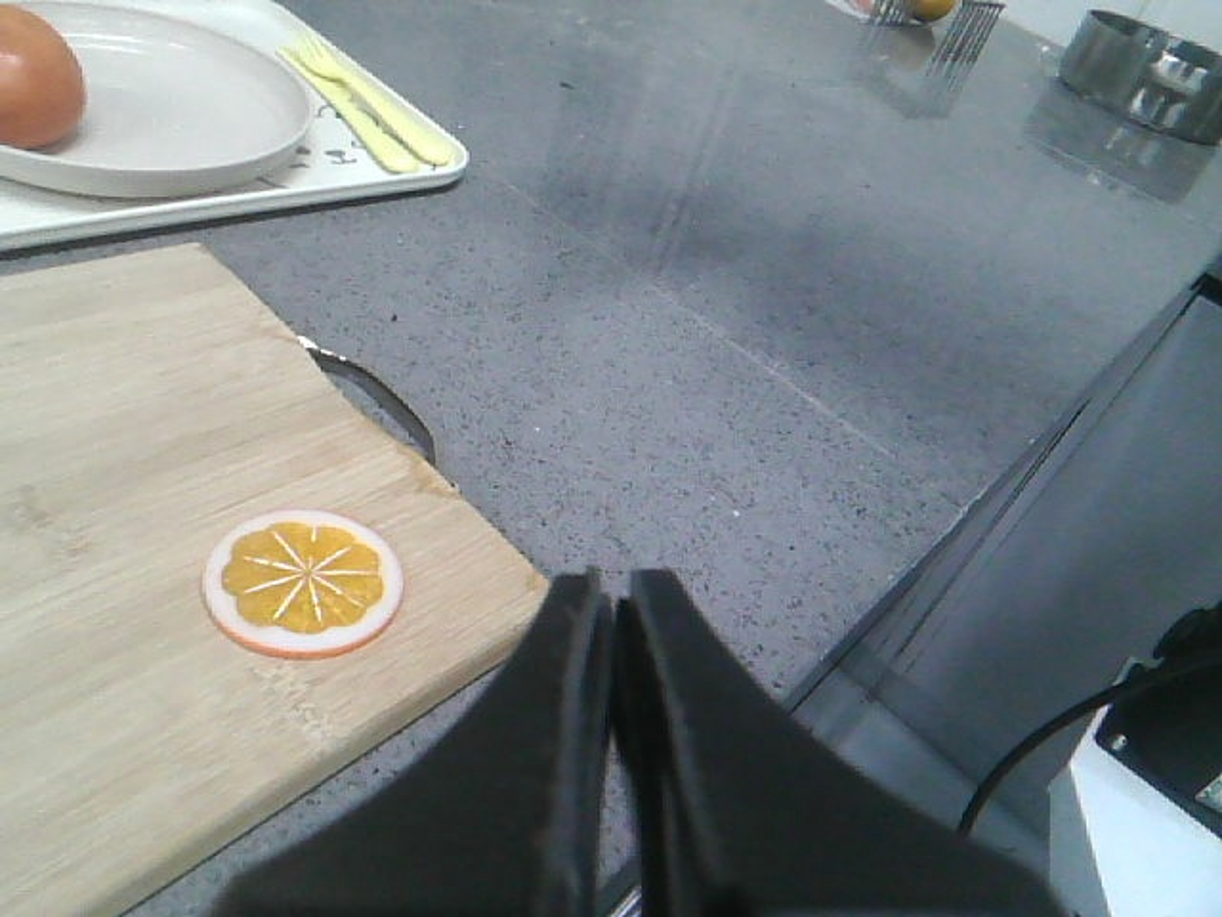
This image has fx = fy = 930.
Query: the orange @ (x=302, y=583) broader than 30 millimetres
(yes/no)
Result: Yes
